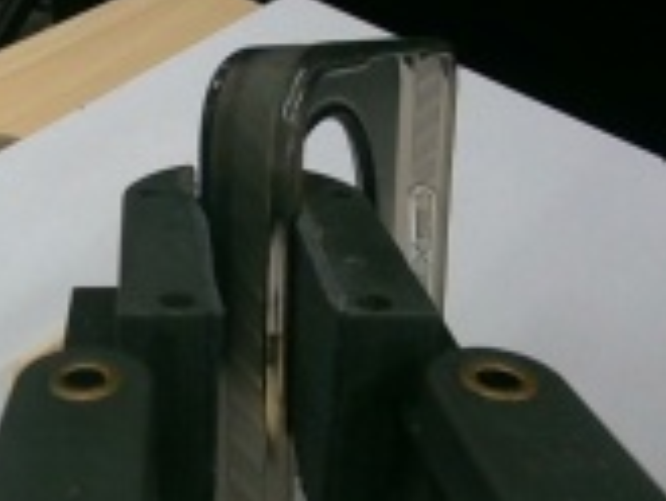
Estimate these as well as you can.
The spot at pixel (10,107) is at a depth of 47.2 cm.
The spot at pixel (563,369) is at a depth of 38.6 cm.
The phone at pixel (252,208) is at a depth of 9.9 cm.
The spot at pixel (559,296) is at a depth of 41.7 cm.
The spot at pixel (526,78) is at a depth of 110.9 cm.
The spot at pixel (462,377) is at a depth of 7.5 cm.
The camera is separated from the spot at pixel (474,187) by 46.3 cm.
